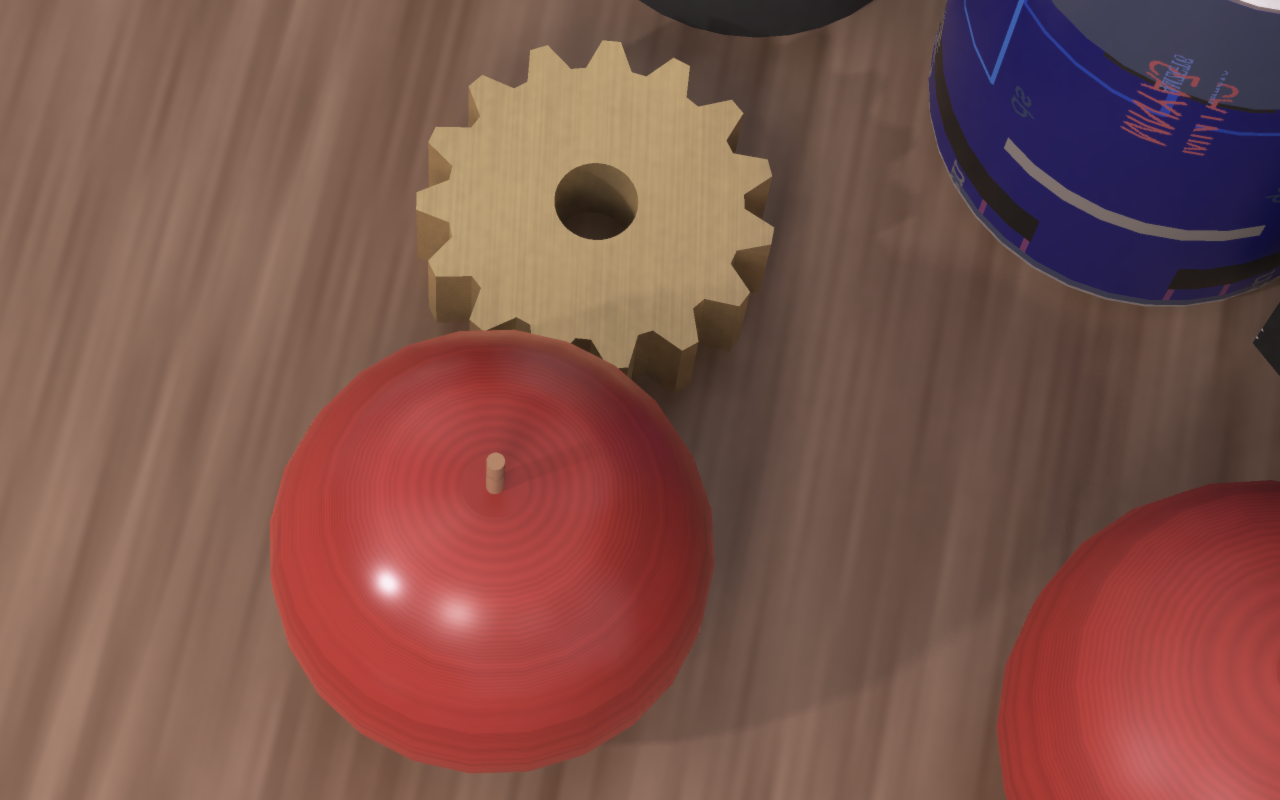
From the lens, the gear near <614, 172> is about 49.1 centimeters away.
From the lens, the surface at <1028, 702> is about 43.5 centimeters away.
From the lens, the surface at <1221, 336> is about 50.6 centimeters away.
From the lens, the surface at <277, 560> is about 44.3 centimeters away.
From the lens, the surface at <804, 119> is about 51.6 centimeters away.
